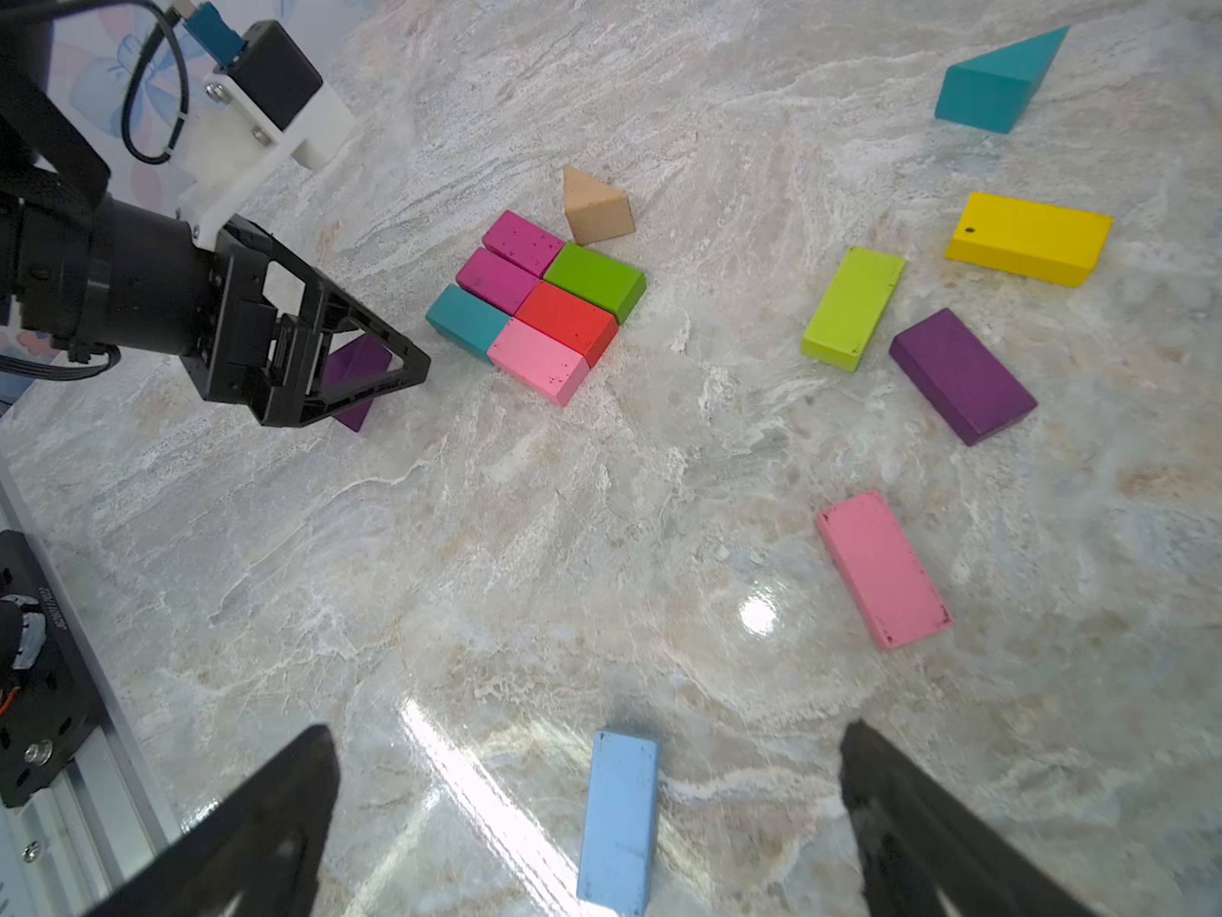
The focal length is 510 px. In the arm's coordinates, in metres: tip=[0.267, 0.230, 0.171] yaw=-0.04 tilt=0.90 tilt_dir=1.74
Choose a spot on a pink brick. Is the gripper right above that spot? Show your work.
Pink brick: at (906, 613)
Where the gripper would land: (686, 721)
Gap right in the picture ≈ 0.096 m
Gap up in the picture ≈ 0.040 m
Picture right, in the arm's axes = (cos(yaw), sin(yaw)) = (cos(-0.04), sin(-0.04)) = (0.999, -0.040)
Picture up, in the arm's axes = (-sin(yaw), cos(yaw)) = (0.040, 0.999)
Move = gap right × picture right + gap up × picture up = 0.096 × (0.999, -0.040) + 0.040 × (0.040, 0.999) = (0.098, 0.036) m
Goal = tip + move = (0.267, 0.230) + (0.098, 0.036) = (0.365, 0.266) m
Length of the move = √(0.098² + 0.036²) = 0.104 m
Lined up (within 0.02 m)? 0.104 ≥ 0.02, so no
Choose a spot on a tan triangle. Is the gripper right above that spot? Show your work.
Tan triangle: at (585, 192)
Where the gripper would land: (686, 721)
Gap right in the picture ≈ -0.042 m
Gap up in the picture ≈ 0.283 m
Picture right, in the arm's axes = (cos(yaw), sin(yaw)) = (cos(-0.04), sin(-0.04)) = (0.999, -0.040)
Picture up, in the arm's axes = (-sin(yaw), cos(yaw)) = (0.040, 0.999)
Move = gap right × picture right + gap up × picture up = -0.042 × (0.999, -0.040) + 0.283 × (0.040, 0.999) = (-0.031, 0.284) m
Goal = tip + move = (0.267, 0.230) + (-0.031, 0.284) = (0.236, 0.514) m
Length of the move = √((-0.031)² + 0.284²) = 0.286 m
Lined up (within 0.02 m)? 0.286 ≥ 0.02, so no
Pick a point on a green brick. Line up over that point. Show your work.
Green brick: at (835, 341)
Where the gripper would land: (686, 721)
Gap right in the picture ≈ 0.089 m
Gap up in the picture ≈ 0.167 m
Picture right, in the arm's axes = (cos(yaw), sin(yaw)) = (cos(-0.04), sin(-0.04)) = (0.999, -0.040)
Picture up, in the arm's axes = (-sin(yaw), cos(yaw)) = (0.040, 0.999)
Move = gap right × picture right + gap up × picture up = 0.089 × (0.999, -0.040) + 0.167 × (0.040, 0.999) = (0.096, 0.163) m
Goal = tip + move = (0.267, 0.230) + (0.096, 0.163) = (0.363, 0.393) m
Length of the move = √(0.096² + 0.163²) = 0.189 m
Lined up already (within 0.02 m)? 0.189 ≥ 0.02, so no
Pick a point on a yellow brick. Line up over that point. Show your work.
Yellow brick: at (1033, 240)
Where the gripper would land: (686, 721)
Gap right in the picture ≈ 0.188 m
Gap up in the picture ≈ 0.206 m
Picture right, in the arm's axes = (cos(yaw), sin(yaw)) = (cos(-0.04), sin(-0.04)) = (0.999, -0.040)
Picture up, in the arm's axes = (-sin(yaw), cos(yaw)) = (0.040, 0.999)
Move = gap right × picture right + gap up × picture up = 0.188 × (0.999, -0.040) + 0.206 × (0.040, 0.999) = (0.196, 0.198) m
Goal = tip + move = (0.267, 0.230) + (0.196, 0.198) = (0.463, 0.428) m
Length of the move = √(0.196² + 0.198²) = 0.279 m
Lined up already (within 0.02 m)? 0.279 ≥ 0.02, so no
